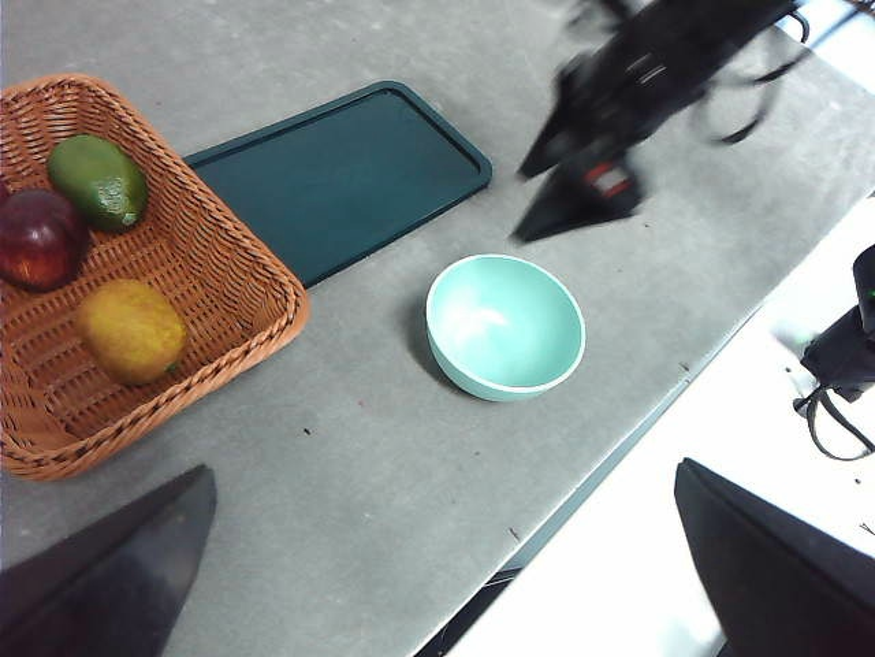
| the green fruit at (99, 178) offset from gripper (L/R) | 24.4 cm left |
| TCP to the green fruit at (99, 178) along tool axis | 33.8 cm |
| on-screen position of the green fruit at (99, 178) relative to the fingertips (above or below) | Above |
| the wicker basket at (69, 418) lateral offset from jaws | 24.1 cm left |
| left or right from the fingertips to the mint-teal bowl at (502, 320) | Right |
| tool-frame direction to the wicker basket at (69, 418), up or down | Down |
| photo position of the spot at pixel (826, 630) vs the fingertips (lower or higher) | Lower |
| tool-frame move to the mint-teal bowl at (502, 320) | 4.4 cm right; 10.3 cm down; 38.1 cm forward |
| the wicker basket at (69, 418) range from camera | 39.5 cm |
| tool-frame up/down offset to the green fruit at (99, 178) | 1.7 cm up |
